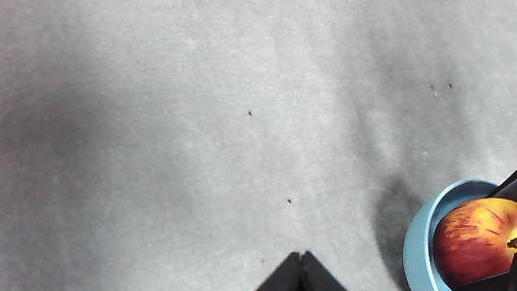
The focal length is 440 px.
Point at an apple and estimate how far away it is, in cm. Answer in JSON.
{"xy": [480, 235], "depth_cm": 29.5}
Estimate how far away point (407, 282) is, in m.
0.351
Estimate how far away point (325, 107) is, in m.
0.365
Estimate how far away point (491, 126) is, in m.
0.444
